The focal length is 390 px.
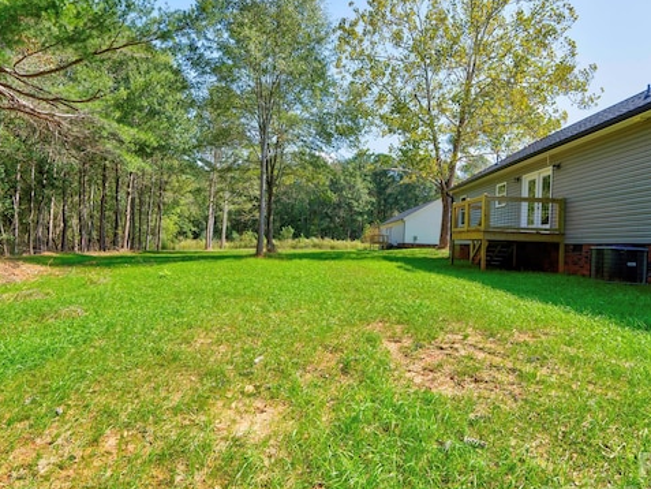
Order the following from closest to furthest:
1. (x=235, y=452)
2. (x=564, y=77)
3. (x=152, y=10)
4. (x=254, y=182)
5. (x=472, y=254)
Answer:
1. (x=235, y=452)
2. (x=152, y=10)
3. (x=472, y=254)
4. (x=564, y=77)
5. (x=254, y=182)

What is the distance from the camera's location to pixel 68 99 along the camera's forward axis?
9392 millimetres

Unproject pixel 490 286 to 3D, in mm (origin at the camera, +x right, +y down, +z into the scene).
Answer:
(3074, 771, 7113)

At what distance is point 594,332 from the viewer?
3.61m

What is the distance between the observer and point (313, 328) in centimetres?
406

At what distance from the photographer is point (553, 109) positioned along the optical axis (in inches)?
667

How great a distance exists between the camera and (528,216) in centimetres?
1168

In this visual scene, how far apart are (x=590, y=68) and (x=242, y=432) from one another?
20.7 metres

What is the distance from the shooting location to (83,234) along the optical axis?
20.2 m

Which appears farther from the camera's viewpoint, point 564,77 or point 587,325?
point 564,77

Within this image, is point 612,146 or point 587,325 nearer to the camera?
point 587,325

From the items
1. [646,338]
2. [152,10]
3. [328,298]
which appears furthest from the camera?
[152,10]

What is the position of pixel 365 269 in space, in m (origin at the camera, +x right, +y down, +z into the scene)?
(1.10, 0.68, 10.59)

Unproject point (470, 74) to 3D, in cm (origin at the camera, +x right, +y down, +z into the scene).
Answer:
(636, -744, 1674)

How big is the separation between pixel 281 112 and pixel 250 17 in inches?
140

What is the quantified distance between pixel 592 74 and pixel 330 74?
1157 cm

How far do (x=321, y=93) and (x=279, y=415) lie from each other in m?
15.6

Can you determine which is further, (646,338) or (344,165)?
(344,165)

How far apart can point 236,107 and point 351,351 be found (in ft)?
48.3

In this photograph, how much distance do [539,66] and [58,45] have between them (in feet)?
55.6

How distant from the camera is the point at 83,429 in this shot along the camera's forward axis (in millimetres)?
2170

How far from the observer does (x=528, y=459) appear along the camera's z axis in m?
1.78

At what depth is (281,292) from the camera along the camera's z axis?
6.37 metres
